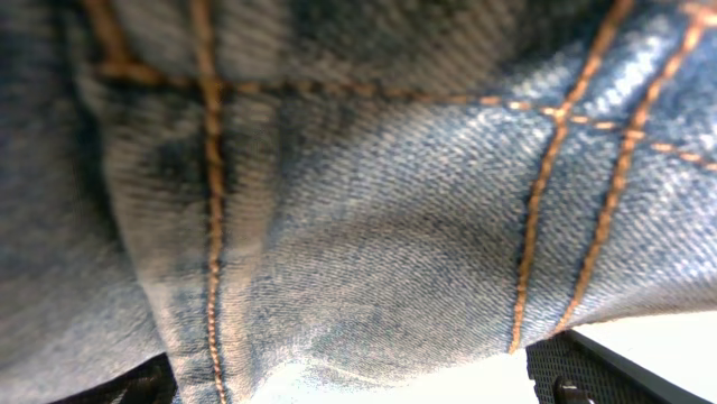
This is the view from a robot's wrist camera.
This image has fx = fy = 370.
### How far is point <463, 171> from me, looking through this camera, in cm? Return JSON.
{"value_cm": 6.3}

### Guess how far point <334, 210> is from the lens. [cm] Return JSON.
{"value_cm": 6.6}

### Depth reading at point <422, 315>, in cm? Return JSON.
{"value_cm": 8.4}

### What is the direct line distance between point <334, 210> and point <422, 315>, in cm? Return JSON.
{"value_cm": 3.6}

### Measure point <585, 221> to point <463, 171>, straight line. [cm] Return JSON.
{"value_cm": 2.5}

